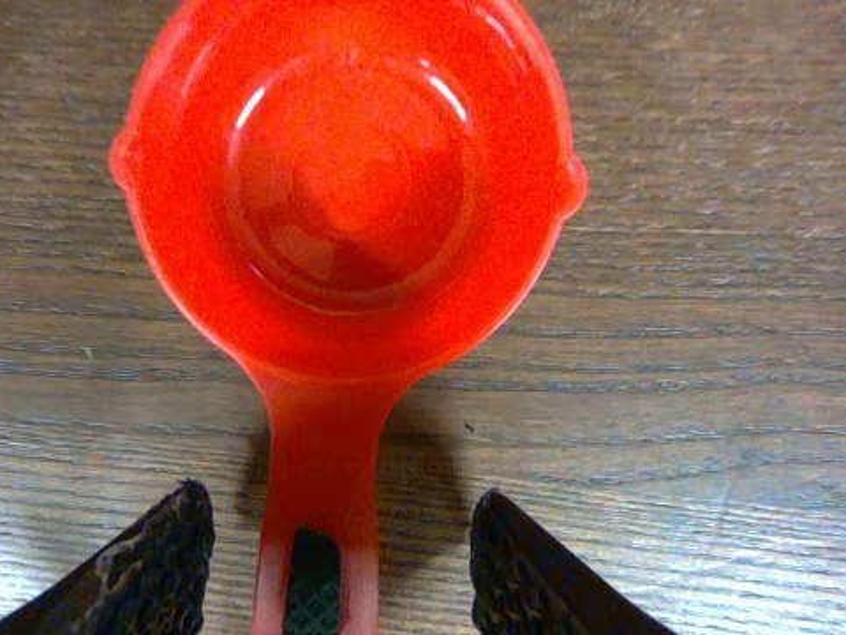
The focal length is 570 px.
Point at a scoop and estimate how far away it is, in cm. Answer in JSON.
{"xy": [348, 170], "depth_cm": 10.0}
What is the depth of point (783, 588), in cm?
10.1
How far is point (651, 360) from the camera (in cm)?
10.2
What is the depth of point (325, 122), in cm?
9.9
